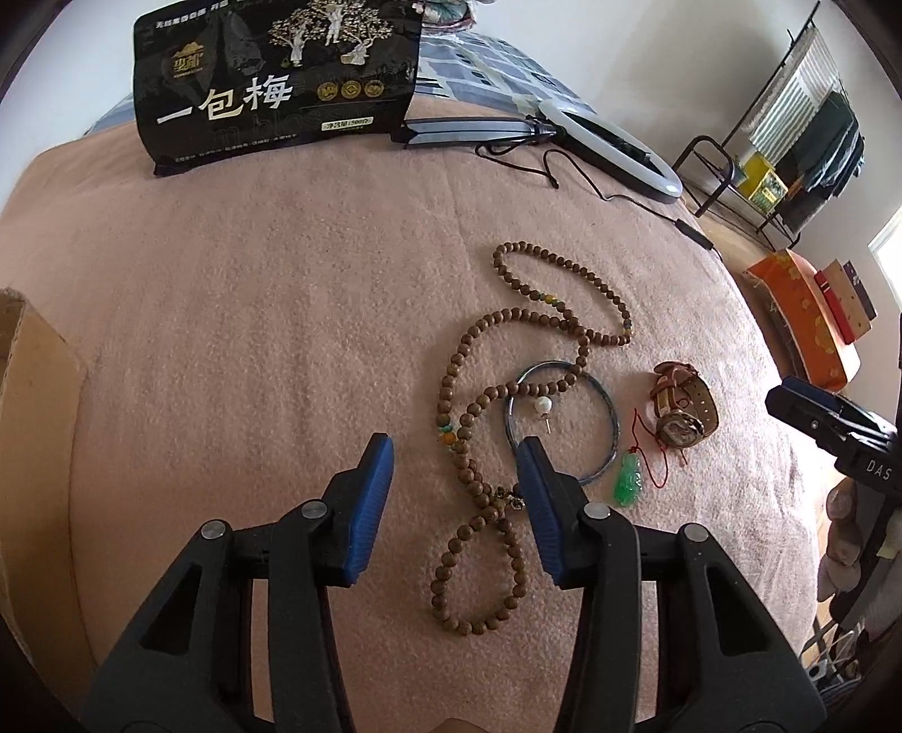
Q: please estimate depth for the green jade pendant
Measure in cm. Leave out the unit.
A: 16.2
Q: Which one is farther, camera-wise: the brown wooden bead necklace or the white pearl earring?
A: white pearl earring
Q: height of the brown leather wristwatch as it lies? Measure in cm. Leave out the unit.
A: 2.3
